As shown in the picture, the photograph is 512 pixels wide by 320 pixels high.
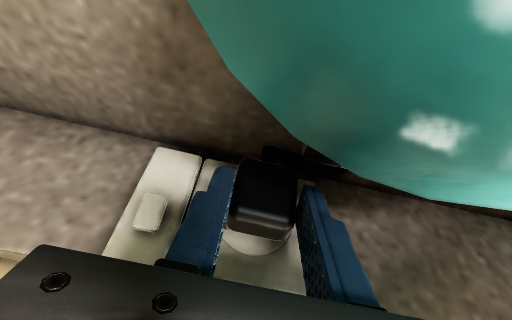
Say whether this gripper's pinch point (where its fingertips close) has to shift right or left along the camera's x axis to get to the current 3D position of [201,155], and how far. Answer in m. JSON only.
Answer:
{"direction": "left", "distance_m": 0.047}

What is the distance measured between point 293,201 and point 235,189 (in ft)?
0.103

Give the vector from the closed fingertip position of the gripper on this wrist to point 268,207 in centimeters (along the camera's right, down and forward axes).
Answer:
(0.1, 0.7, -0.8)

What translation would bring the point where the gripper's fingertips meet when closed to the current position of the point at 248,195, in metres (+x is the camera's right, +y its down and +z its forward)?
(-0.009, 0.001, -0.006)

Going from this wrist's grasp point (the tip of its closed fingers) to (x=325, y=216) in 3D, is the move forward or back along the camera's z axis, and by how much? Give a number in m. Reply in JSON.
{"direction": "back", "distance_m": 0.030}

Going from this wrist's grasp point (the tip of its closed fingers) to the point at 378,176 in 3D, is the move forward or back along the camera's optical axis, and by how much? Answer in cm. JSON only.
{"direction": "back", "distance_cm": 6.3}

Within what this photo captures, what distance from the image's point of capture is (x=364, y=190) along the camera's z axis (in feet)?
0.741

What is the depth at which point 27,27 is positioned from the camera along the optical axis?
0.163 meters

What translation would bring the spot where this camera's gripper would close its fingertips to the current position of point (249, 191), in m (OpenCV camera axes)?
(-0.009, -0.001, -0.005)

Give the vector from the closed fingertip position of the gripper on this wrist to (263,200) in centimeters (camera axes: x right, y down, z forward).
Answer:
(-0.1, 0.3, -0.7)

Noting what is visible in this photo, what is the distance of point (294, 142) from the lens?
0.203 m

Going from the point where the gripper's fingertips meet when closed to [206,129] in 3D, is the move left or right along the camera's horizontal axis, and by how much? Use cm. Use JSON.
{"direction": "left", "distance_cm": 4.1}

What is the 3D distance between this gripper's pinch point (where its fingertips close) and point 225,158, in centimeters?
7.7

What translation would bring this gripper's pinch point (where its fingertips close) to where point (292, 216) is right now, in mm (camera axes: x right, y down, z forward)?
(13, 11, -8)

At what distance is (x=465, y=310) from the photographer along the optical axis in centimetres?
17.7

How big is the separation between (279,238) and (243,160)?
47 millimetres

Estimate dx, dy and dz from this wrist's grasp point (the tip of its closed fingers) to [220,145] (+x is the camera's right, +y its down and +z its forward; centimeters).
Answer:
(-3.2, -2.9, 6.3)

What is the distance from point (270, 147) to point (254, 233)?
54mm

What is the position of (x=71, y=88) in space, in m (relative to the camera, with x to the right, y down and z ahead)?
(-0.126, -0.049, 0.192)

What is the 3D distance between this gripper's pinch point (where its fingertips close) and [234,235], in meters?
0.038
